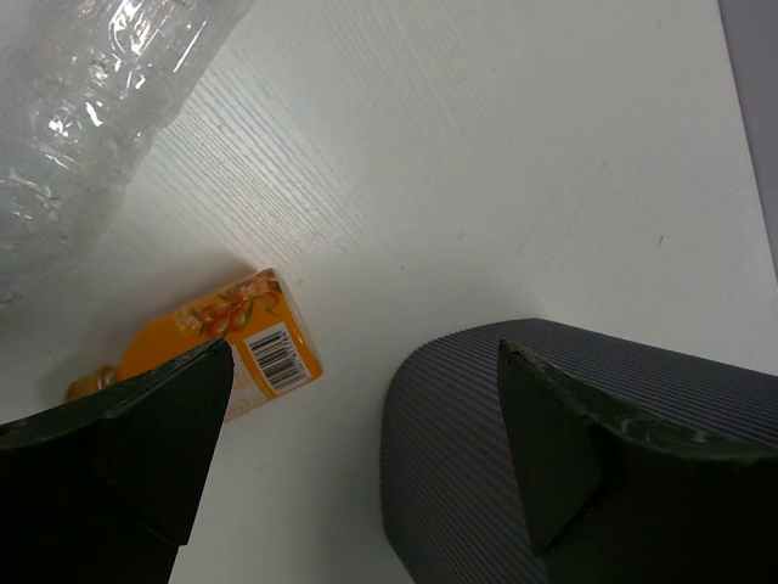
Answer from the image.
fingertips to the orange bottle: 90 millimeters
